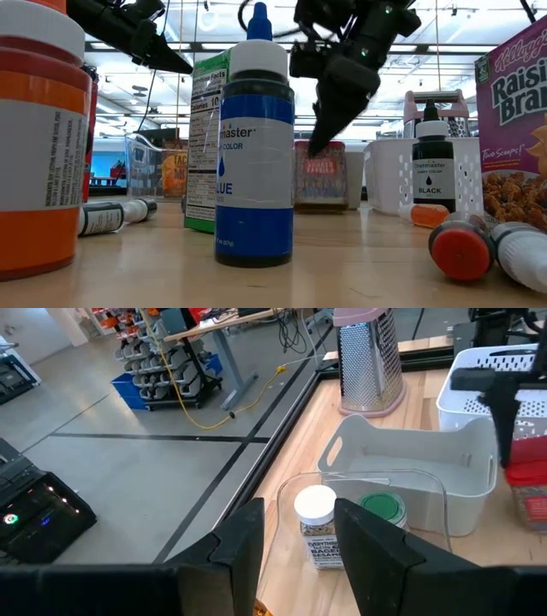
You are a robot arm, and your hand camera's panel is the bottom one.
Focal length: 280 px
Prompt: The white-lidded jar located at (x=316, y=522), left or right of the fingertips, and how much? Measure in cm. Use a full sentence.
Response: Laterally, the white-lidded jar located at (x=316, y=522) lies away from the gripper tips by 3 centimetres to the right.

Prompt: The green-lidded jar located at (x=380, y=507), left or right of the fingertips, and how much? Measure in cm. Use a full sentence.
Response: Laterally, the green-lidded jar located at (x=380, y=507) lies away from the gripper tips by 10 centimetres to the right.

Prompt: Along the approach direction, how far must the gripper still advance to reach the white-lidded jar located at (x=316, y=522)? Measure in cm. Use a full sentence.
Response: The along-axis distance from the fingertips to the white-lidded jar located at (x=316, y=522) works out to 15 centimetres.

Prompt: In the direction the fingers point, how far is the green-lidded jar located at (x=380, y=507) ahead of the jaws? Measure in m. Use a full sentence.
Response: Projected onto the approach axis, the distance from the fingertips to the green-lidded jar located at (x=380, y=507) comes to 0.15 metres.

